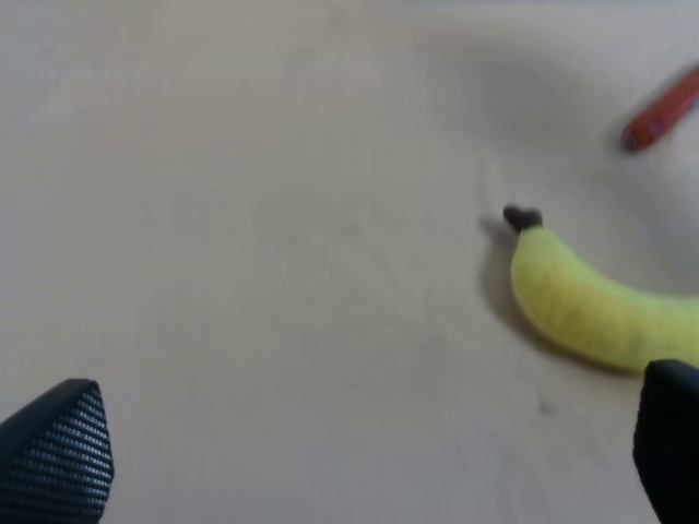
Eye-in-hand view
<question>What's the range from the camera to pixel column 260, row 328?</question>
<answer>422 mm</answer>
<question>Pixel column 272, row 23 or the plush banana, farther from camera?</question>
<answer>pixel column 272, row 23</answer>
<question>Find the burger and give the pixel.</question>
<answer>burger not found</answer>
